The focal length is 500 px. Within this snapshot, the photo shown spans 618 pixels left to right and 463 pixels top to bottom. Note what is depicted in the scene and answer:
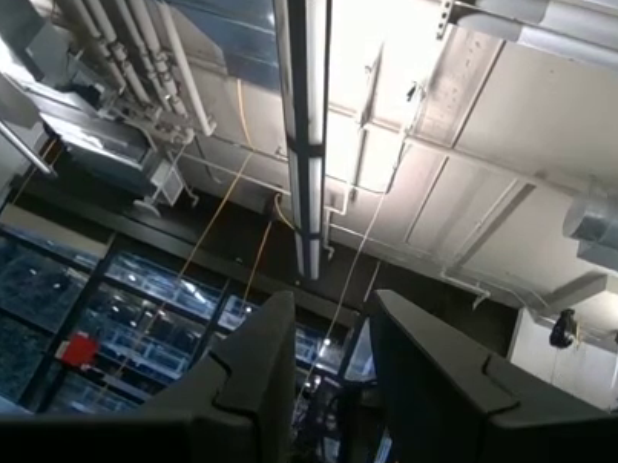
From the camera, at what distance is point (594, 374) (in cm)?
334.6

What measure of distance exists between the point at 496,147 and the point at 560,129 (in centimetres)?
33.6

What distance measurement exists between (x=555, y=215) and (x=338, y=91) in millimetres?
1385

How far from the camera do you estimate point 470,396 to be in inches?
2.47

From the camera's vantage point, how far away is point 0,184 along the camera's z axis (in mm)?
3996

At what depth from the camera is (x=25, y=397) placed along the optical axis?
138.77 inches

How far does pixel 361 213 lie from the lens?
3.639 meters

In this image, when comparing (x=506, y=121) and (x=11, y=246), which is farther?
(x=11, y=246)

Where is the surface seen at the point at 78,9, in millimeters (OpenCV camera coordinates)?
(-1375, -1323, 2893)

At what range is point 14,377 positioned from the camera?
3599 millimetres

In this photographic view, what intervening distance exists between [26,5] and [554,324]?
12.885ft

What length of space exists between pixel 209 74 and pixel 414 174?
54.94 inches

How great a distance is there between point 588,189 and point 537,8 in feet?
3.301

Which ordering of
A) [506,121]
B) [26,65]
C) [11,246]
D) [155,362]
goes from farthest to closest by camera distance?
[11,246], [155,362], [26,65], [506,121]

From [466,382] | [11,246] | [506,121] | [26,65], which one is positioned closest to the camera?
[466,382]

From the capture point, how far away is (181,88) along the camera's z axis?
3.231 meters

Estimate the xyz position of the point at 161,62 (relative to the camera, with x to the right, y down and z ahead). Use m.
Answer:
(-0.918, -1.054, 3.048)

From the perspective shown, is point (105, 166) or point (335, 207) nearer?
point (335, 207)

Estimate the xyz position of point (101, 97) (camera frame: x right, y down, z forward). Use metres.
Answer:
(-1.429, -0.924, 3.361)

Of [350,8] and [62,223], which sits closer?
[350,8]

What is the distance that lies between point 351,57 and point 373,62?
106 mm

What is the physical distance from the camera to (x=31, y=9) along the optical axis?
274.9cm

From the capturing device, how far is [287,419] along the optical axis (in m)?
0.082
